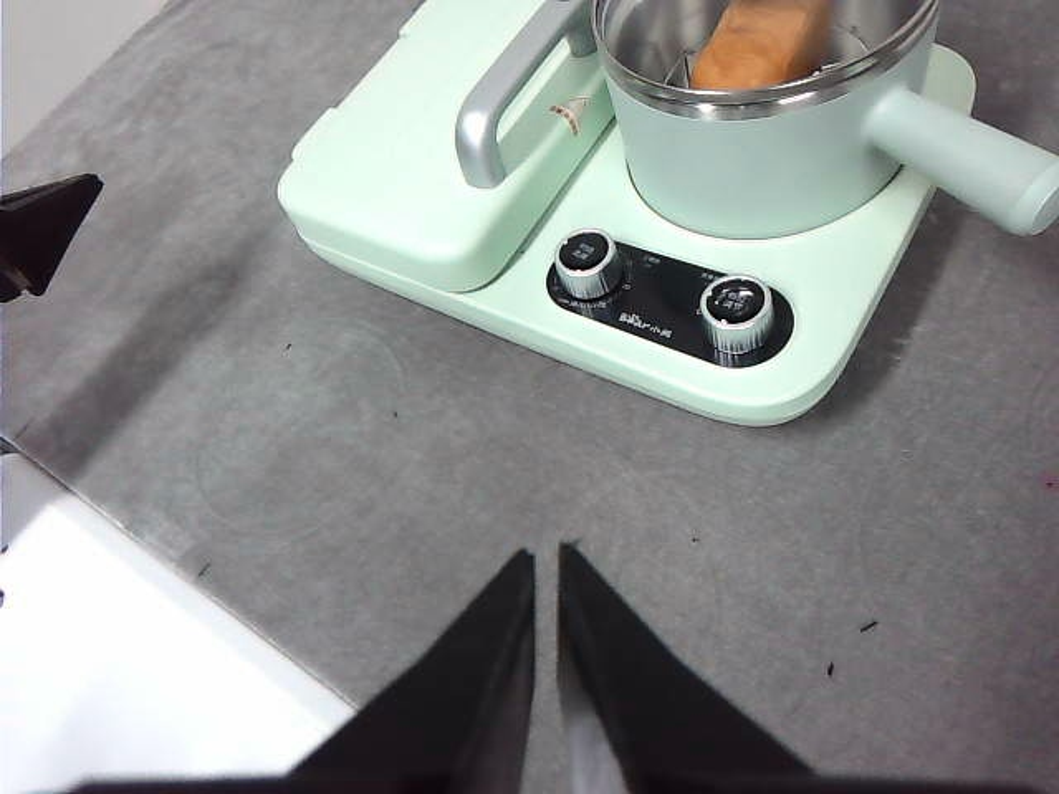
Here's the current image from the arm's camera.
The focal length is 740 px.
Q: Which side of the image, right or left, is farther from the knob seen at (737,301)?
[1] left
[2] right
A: 1
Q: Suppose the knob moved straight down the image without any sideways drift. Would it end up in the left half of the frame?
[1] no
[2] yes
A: 1
